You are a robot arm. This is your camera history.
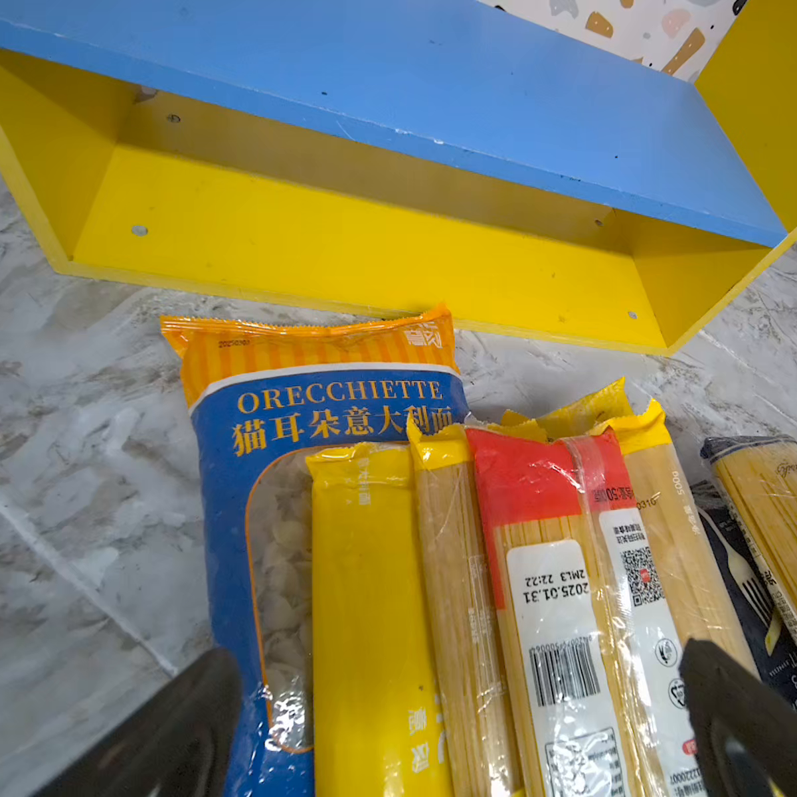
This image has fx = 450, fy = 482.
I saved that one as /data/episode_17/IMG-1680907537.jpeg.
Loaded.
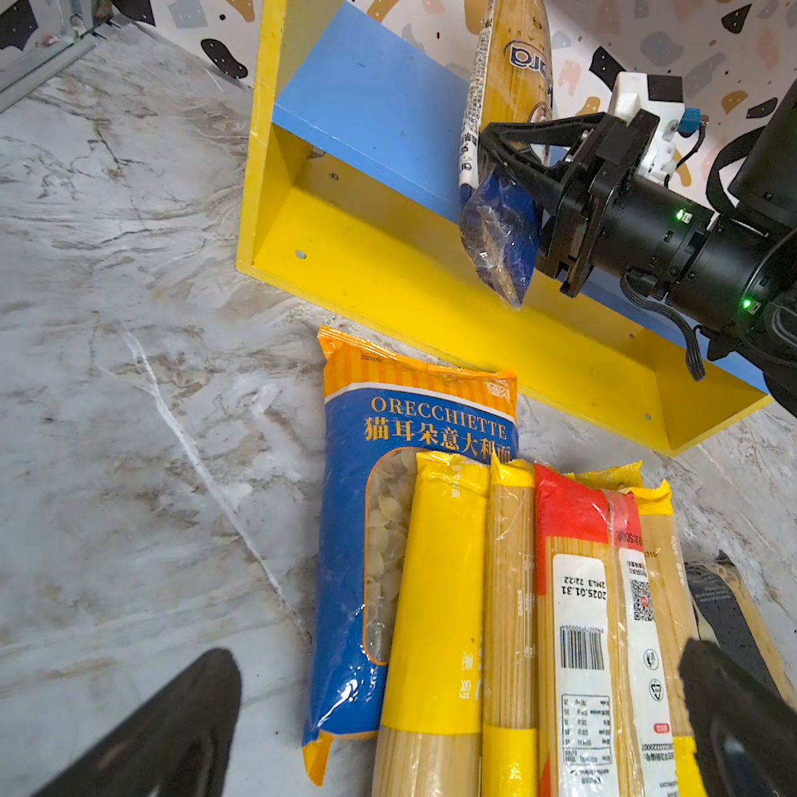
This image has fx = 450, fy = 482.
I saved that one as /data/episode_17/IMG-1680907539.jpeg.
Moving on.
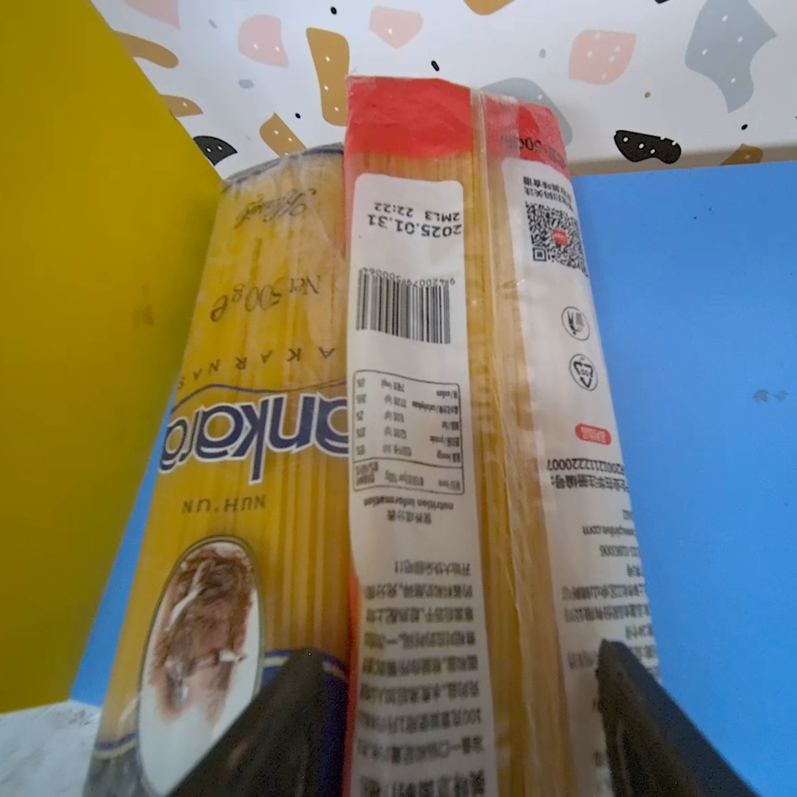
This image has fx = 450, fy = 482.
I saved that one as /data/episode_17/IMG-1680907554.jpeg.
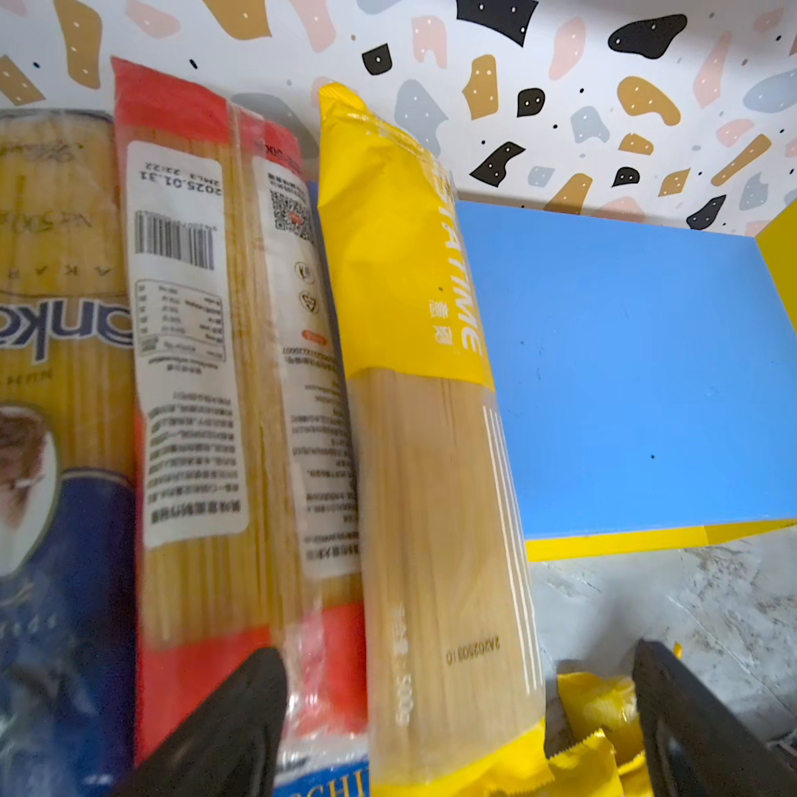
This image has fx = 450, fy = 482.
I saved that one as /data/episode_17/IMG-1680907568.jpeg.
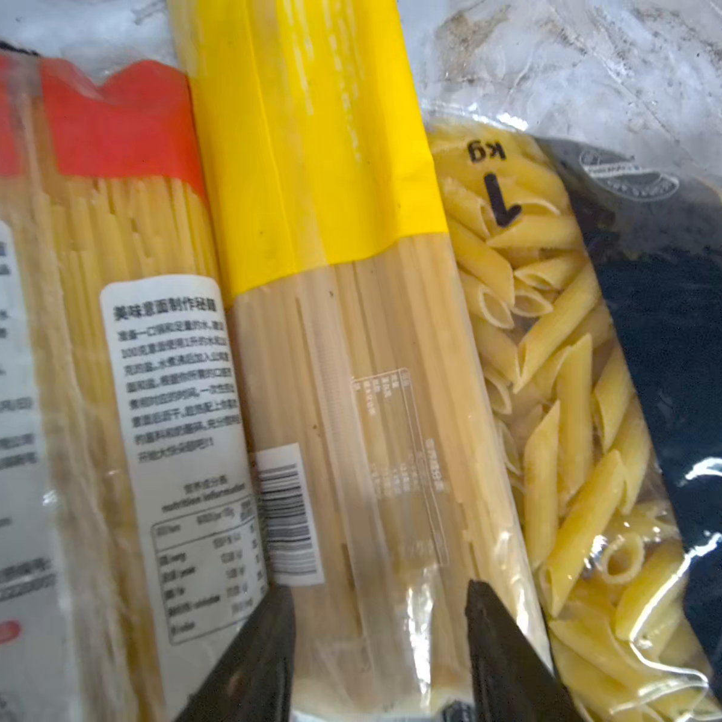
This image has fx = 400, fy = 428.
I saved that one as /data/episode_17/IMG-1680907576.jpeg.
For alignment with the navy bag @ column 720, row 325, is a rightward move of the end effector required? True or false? True
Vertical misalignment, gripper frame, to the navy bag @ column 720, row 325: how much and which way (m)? 0.043 metres up
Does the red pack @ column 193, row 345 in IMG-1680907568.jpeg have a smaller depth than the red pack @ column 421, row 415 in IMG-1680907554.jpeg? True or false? False
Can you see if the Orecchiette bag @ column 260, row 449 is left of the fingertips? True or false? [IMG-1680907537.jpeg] True
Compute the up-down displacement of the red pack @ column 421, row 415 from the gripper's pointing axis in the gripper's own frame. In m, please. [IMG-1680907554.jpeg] 0.037 metres up
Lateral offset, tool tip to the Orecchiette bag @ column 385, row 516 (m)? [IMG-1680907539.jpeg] 0.047 metres to the left
